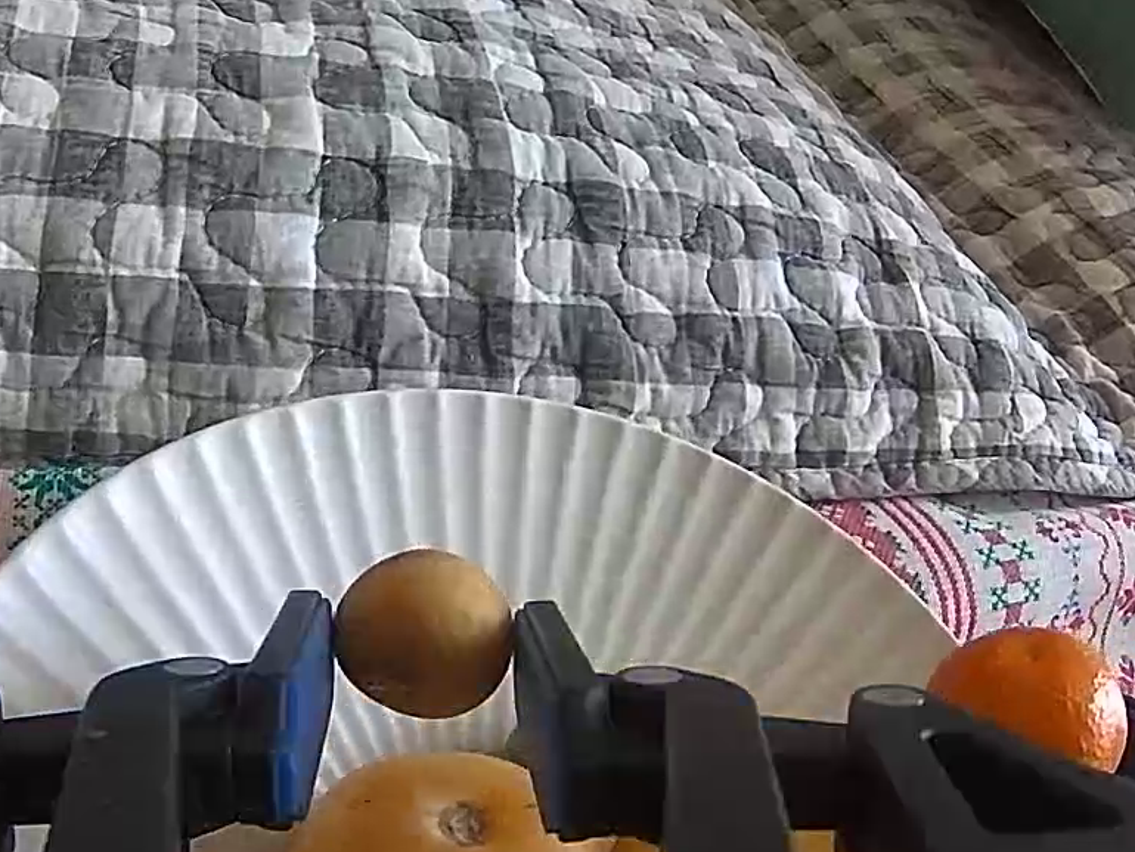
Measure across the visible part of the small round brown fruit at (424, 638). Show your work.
Actual size ≈ 2.4 cm
Edges: (424, 548), (424, 719)
Size in the image = 719 - 548 = 171 px
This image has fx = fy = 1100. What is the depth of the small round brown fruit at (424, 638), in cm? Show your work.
Distance = focal length * actual size / size in the image = 1100 * 2.4 / 171 = 15.4 cm
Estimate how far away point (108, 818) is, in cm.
7.5
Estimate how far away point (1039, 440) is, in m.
0.275
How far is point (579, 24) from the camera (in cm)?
33.2
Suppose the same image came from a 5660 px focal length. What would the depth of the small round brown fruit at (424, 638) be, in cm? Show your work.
Distance = focal length * actual size / size in the image = 5660 * 2.4 / 171 = 79.4 cm
